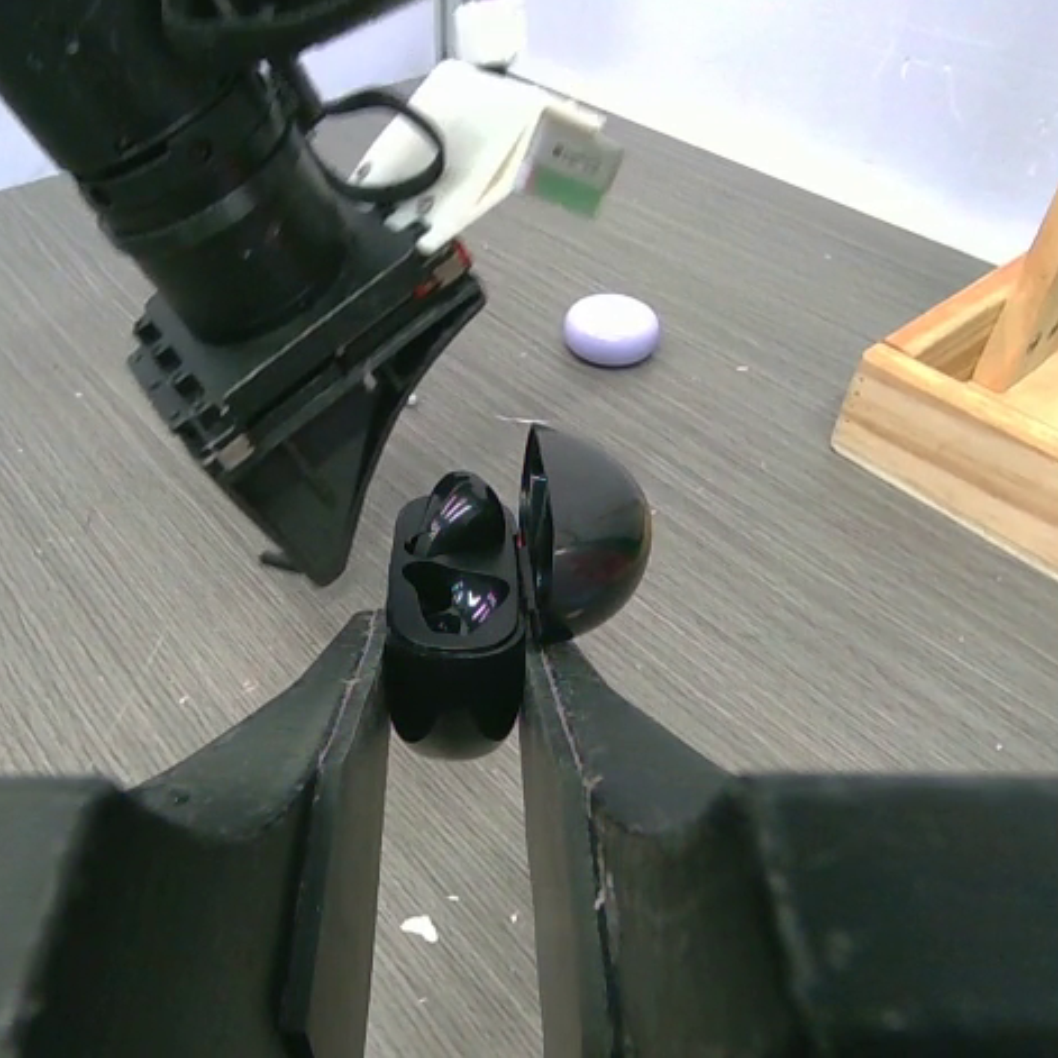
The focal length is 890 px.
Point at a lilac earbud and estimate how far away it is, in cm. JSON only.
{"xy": [612, 329], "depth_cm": 44.4}
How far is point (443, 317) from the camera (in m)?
0.262
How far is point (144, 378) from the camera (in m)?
0.264
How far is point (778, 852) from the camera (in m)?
0.036
